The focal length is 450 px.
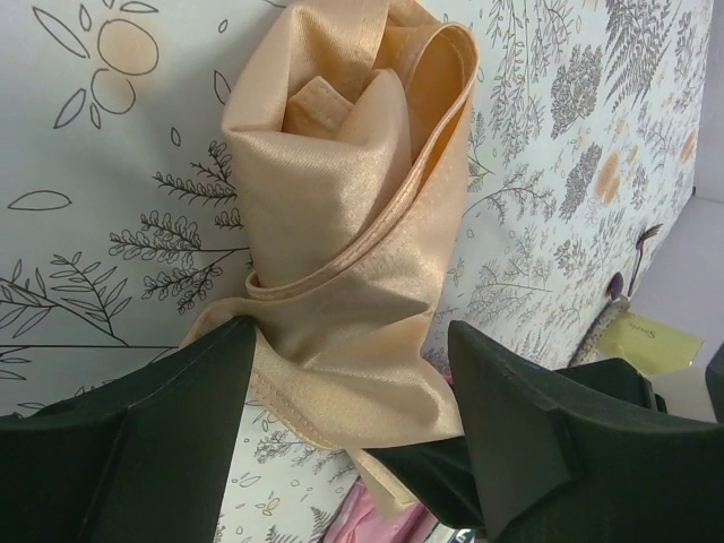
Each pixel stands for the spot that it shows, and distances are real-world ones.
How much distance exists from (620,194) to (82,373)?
18.65 inches

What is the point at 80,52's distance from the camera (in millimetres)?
91

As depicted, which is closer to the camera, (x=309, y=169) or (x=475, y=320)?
(x=309, y=169)

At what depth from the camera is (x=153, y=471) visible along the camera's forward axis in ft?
0.25

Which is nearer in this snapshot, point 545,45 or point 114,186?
point 114,186

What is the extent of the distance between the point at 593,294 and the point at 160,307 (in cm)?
54.3

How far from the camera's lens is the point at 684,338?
578 mm

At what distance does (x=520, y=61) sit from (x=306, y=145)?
152mm

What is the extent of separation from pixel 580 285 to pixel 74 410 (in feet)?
1.65

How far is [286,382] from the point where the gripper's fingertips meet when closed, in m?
0.03

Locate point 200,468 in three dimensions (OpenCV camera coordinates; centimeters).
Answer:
(-3.5, 4.4, 10.1)

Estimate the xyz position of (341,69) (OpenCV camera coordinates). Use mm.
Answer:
(-3, -59, 125)

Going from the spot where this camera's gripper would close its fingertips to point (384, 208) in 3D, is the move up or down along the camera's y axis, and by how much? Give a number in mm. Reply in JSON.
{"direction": "up", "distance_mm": 37}

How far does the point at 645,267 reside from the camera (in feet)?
2.44

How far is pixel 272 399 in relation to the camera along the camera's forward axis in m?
0.17

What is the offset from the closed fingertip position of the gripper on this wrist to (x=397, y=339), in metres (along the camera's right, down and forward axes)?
(0.017, 0.004, 0.005)

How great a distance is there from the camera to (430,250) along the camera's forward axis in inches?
5.55

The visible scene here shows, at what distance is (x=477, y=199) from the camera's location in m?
0.24

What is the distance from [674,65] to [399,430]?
1.362 ft

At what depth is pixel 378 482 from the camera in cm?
21.7

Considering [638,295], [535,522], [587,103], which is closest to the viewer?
[535,522]

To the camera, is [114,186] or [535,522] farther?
[114,186]

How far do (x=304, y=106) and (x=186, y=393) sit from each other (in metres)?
0.08

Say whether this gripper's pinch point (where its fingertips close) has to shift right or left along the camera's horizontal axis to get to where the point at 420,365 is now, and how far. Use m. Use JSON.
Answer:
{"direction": "right", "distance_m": 0.026}

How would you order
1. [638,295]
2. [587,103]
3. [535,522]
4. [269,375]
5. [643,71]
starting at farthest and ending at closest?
[638,295] → [643,71] → [587,103] → [269,375] → [535,522]

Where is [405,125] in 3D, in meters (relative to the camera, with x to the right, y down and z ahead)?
(0.015, -0.043, 0.126)

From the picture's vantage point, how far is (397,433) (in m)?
0.17
